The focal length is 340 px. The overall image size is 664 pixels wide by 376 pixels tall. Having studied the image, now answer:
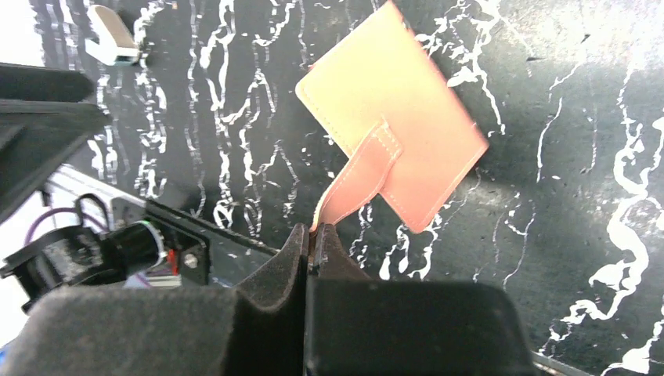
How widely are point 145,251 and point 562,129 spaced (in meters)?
0.446

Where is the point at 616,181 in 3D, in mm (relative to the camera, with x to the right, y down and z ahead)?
(173, -6, 204)

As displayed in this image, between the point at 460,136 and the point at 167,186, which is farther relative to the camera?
the point at 167,186

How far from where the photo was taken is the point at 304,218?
0.330 metres

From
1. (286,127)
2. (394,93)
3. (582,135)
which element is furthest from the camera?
(286,127)

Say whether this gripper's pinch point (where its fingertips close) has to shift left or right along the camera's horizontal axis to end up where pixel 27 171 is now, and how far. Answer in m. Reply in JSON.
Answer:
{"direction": "left", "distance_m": 0.144}

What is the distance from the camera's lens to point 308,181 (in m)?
0.317

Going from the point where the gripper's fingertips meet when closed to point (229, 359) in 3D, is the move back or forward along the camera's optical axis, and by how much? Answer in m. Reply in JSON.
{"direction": "back", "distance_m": 0.110}

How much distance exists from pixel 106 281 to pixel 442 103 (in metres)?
0.385

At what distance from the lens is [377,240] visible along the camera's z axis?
0.976 ft

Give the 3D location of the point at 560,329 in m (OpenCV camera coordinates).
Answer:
(0.164, 0.099, 0.242)

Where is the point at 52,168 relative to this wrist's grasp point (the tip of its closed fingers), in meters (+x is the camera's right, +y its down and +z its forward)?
(-0.136, -0.030, 0.023)

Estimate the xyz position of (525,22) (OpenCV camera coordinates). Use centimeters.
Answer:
(11.9, -10.4, 20.6)

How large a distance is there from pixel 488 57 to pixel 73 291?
247 millimetres

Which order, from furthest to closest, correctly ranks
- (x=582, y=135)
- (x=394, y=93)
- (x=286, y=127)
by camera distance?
(x=286, y=127), (x=582, y=135), (x=394, y=93)

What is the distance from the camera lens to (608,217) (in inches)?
8.31

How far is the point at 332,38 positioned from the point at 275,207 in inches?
6.62

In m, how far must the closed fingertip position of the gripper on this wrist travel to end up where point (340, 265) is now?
0.055

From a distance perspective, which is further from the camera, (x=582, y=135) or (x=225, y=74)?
(x=225, y=74)

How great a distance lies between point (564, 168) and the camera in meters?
0.216

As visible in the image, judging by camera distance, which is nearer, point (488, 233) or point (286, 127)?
point (488, 233)

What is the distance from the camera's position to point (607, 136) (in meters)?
0.201

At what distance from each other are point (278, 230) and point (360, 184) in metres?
0.210

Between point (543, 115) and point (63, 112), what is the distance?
0.272m

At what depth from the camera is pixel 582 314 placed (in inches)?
9.13

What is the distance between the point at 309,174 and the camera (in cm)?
31.4

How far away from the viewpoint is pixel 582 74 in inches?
7.85
